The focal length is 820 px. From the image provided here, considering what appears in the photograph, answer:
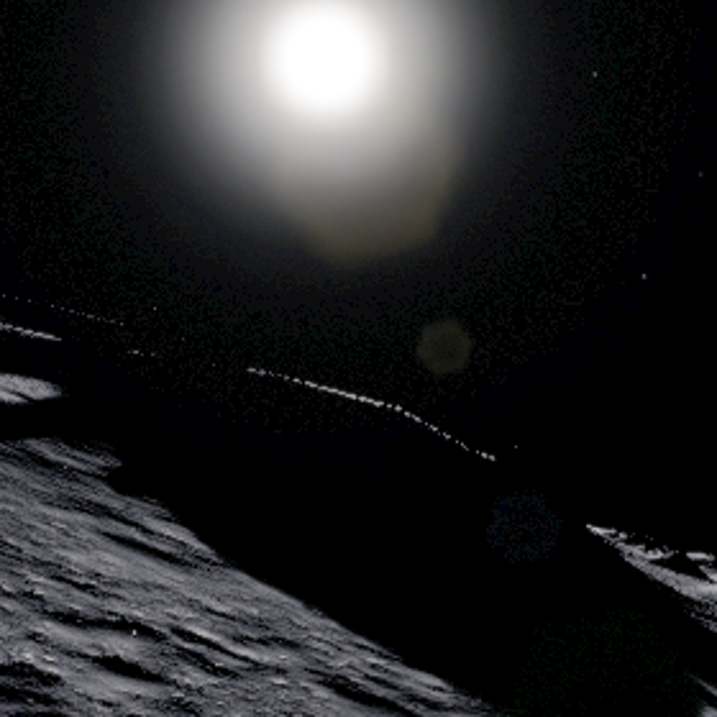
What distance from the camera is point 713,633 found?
2636cm

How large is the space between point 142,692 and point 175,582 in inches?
134

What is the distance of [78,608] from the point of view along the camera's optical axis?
775 cm

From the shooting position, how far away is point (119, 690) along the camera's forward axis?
246 inches

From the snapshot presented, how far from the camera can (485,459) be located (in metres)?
37.7

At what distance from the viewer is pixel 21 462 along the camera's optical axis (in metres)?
13.5

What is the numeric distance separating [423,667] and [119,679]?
4.38 meters

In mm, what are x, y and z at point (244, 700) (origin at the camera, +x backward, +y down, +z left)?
(-6816, 2891, 901)

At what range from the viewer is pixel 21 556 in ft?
28.5

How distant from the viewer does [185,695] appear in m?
6.54

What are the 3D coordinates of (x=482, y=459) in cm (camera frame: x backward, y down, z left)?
(-3663, 483, -588)

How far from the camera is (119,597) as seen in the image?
8.43m

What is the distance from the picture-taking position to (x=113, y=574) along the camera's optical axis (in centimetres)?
916

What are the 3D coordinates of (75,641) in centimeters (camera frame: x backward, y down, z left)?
(-694, 237, 224)
